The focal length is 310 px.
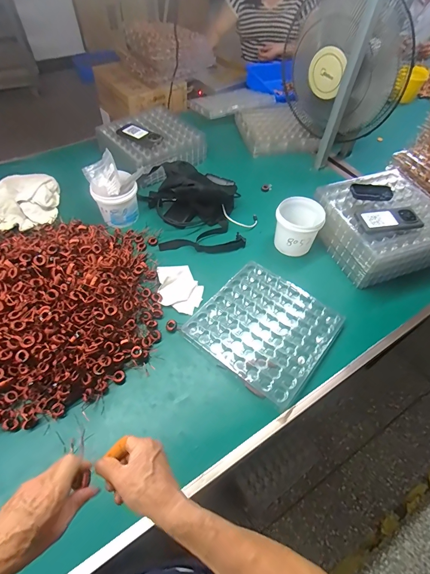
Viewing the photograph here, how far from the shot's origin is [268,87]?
1.568 metres

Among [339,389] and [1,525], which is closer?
[1,525]

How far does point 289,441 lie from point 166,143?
1.124 metres

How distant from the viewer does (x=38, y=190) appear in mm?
886

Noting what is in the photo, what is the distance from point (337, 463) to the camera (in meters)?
1.216

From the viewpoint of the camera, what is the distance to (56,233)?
820mm

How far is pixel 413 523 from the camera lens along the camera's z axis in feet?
3.649

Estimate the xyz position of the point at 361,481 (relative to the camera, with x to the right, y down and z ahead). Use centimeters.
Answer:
(55.5, 73.3, 118.4)

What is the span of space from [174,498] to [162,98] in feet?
5.162

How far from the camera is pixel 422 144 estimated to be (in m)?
1.023

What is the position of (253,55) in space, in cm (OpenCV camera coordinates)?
(21.3, -128.1, 173.8)

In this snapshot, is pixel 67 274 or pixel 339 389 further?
pixel 339 389

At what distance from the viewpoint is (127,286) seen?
76.5 cm

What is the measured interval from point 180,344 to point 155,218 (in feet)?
1.415

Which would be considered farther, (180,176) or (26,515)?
(180,176)

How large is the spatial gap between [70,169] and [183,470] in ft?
3.375

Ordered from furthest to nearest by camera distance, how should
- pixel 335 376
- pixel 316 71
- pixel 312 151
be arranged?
pixel 312 151
pixel 316 71
pixel 335 376

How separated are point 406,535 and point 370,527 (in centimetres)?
12.6

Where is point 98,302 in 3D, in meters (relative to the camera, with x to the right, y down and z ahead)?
(-0.249, 0.034, 0.673)

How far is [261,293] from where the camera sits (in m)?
0.804

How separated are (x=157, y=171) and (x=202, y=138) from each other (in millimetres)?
236

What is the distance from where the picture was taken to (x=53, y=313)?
2.052 ft

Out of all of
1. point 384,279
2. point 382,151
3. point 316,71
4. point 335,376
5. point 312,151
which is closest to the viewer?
point 335,376
